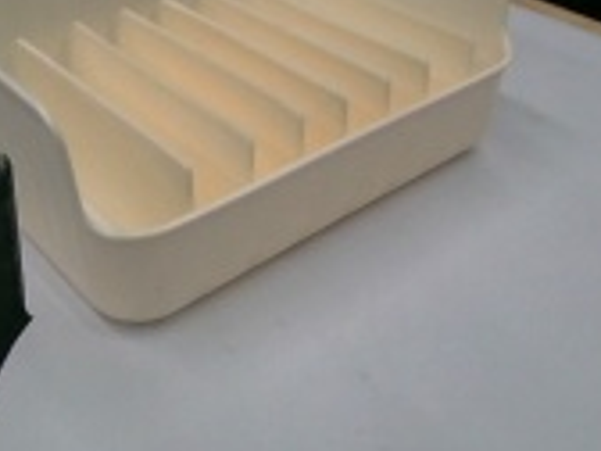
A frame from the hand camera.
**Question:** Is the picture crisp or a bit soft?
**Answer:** A bit soft and blurry.

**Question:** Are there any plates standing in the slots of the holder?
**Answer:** No, none visible.

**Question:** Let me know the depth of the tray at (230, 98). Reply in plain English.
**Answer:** 0.308 m from the camera.

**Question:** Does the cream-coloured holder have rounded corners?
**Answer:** Yes, it does.

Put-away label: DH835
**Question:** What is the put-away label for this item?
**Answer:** DH835

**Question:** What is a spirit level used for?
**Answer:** It is used to check whether a surface is perfectly horizontal or vertical.

